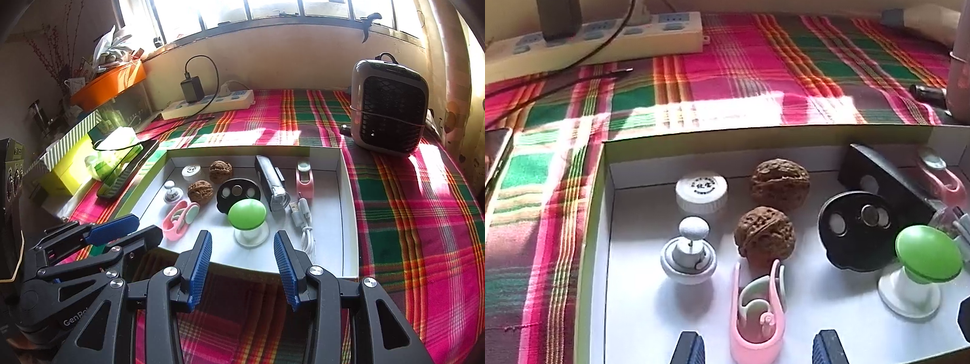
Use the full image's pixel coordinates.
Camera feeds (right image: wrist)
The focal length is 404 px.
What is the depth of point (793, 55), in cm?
39.1
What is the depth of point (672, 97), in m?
0.311
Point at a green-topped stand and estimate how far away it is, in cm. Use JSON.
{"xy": [928, 249], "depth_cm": 17.0}
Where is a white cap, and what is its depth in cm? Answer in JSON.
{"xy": [701, 191], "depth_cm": 20.7}
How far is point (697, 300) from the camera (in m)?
0.184
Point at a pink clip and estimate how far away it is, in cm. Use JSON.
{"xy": [755, 319], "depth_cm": 16.5}
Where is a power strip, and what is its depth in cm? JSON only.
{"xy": [588, 47], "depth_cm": 35.2}
